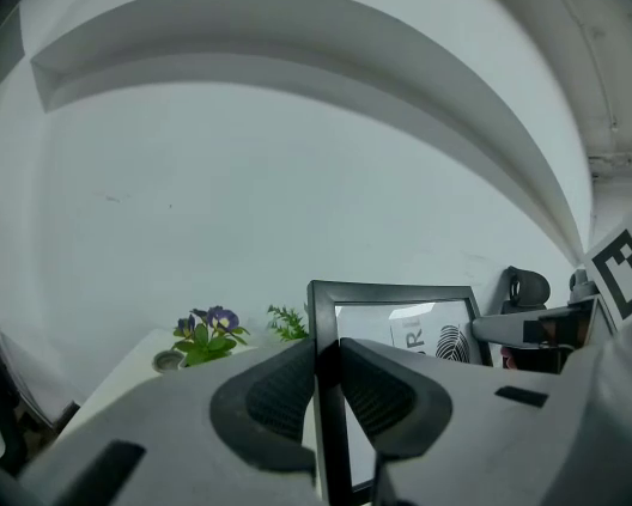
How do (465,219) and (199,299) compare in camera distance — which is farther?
(465,219)

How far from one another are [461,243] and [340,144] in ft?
1.54

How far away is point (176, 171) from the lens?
0.31 m

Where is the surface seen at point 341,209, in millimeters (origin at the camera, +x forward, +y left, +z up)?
(387, -56, 95)

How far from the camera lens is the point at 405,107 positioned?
0.36 metres

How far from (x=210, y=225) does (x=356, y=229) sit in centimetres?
31.6

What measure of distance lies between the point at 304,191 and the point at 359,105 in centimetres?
25.4

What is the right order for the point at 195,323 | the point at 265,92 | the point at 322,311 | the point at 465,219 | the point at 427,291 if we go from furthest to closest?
the point at 465,219
the point at 265,92
the point at 195,323
the point at 427,291
the point at 322,311

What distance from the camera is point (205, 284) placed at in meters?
0.36

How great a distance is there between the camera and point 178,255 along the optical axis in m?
0.34

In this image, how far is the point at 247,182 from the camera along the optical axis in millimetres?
343

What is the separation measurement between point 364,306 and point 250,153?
363 mm

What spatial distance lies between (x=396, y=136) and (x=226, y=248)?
0.48m

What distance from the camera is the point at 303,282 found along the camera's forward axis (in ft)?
1.31

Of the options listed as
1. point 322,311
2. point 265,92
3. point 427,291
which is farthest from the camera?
point 265,92

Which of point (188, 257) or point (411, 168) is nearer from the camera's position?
point (188, 257)

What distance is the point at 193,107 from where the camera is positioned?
0.945 ft

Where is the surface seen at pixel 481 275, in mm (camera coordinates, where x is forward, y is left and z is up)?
(519, -614, -87)

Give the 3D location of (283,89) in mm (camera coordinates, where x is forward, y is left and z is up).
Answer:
(314, 77, 362)

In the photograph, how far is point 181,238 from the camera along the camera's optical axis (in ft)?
1.11

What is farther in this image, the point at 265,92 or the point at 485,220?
the point at 485,220

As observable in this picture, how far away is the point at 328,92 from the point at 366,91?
10.0 centimetres

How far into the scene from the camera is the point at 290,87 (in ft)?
1.04
